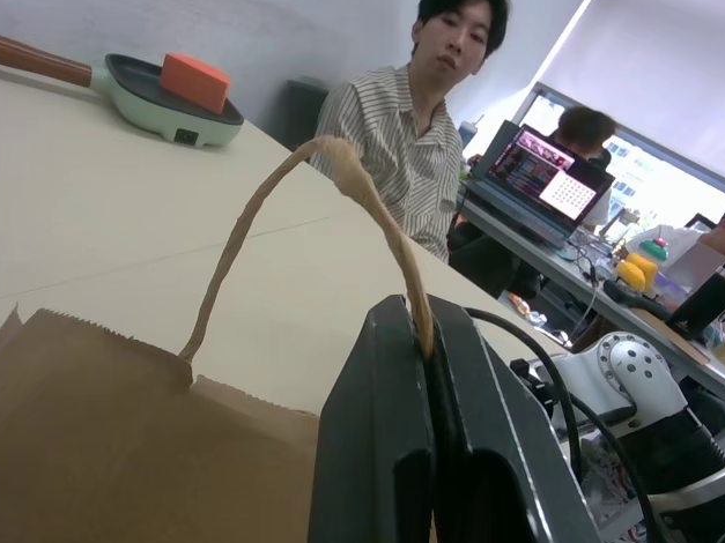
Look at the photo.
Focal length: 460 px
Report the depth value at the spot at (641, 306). 121.3 centimetres.
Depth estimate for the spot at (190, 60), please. 66.5 centimetres.
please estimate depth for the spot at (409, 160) 109.8 centimetres.
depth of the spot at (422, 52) 101.9 centimetres.
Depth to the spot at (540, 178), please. 146.6 centimetres.
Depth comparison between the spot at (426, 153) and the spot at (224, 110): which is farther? The spot at (426, 153).
